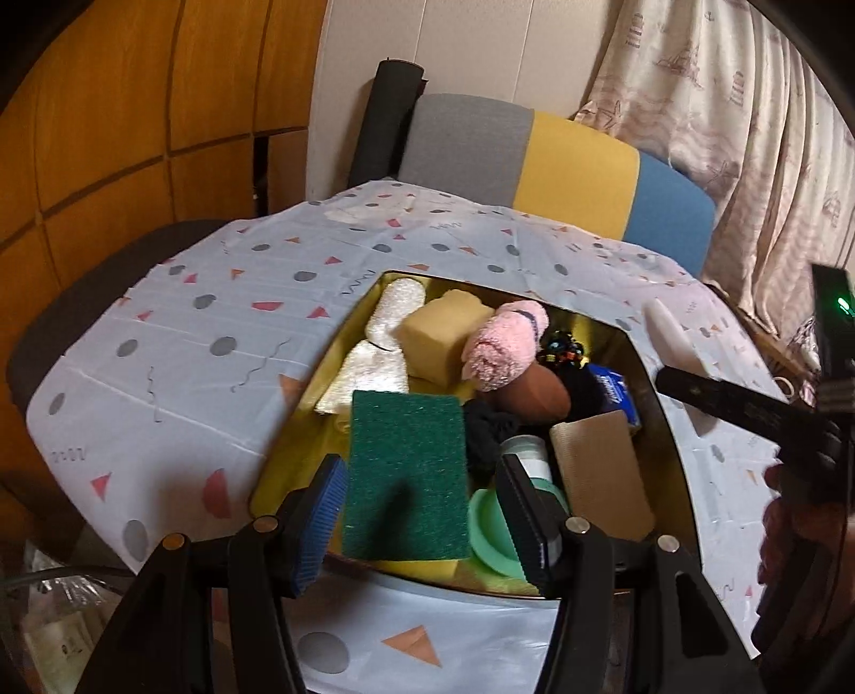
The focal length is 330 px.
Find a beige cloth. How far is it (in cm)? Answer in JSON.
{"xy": [595, 451], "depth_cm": 19.3}
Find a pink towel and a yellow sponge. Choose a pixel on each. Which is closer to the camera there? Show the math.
Pink towel: pixel (500, 350), depth ≈ 20.4 cm
Yellow sponge: pixel (432, 336), depth ≈ 24.3 cm
Comparison: 20.4 < 24.3
Closer to the camera: pink towel
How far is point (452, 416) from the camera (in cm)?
19.6
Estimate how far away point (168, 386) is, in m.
0.24
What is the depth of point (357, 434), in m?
0.18
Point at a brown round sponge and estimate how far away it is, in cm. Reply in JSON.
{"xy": [538, 399], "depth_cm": 22.1}
